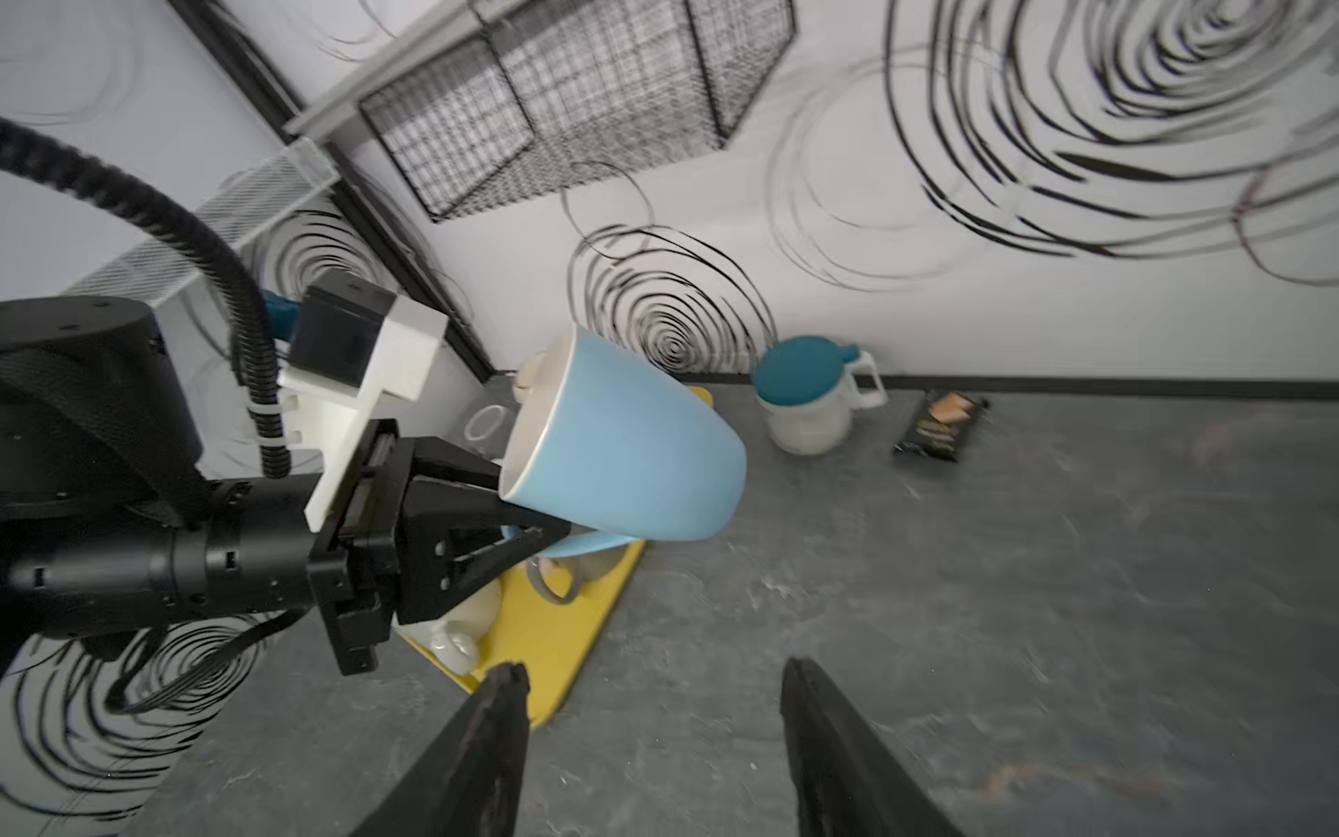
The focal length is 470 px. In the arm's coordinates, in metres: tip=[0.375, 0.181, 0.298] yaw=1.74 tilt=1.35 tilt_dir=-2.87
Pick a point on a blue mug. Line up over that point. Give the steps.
Blue mug: at (637, 450)
Where the gripper would land: below the picture
Offset right in the picture ≈ -0.019 m
Offset up in the picture ≈ 0.101 m
Picture right, in the arm's axes = (cos(yaw), sin(yaw)) = (cos(1.74), sin(1.74)) = (-0.168, 0.986)
Picture up, in the arm's axes = (-sin(yaw), cos(yaw)) = (-0.986, -0.168)
Move = offset right × picture right + offset up × picture up = -0.019 × (-0.168, 0.986) + 0.101 × (-0.986, -0.168) = (-0.096, -0.036) m
Target = tip + move = (0.375, 0.181) + (-0.096, -0.036) = (0.279, 0.145) m
Distance to move = √((-0.096)² + (-0.036)²) = 0.103 m
Lined up before the move (within 0.02 m)? 0.103 ≥ 0.02, so no
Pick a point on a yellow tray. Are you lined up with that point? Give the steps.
Yellow tray: at (572, 637)
Where the gripper would land: below the picture
Offset right in the picture ≈ -0.196 m
Offset up in the picture ≈ 0.169 m
Picture right, in the arm's axes = (cos(yaw), sin(yaw)) = (cos(1.74), sin(1.74)) = (-0.168, 0.986)
Picture up, in the arm's axes = (-sin(yaw), cos(yaw)) = (-0.986, -0.168)
Move = offset right × picture right + offset up × picture up = -0.196 × (-0.168, 0.986) + 0.169 × (-0.986, -0.168) = (-0.134, -0.222) m
Target = tip + move = (0.375, 0.181) + (-0.134, -0.222) = (0.241, -0.041) m
Distance to move = √((-0.134)² + (-0.222)²) = 0.259 m
Lined up (within 0.02 m)? 0.259 ≥ 0.02, so no
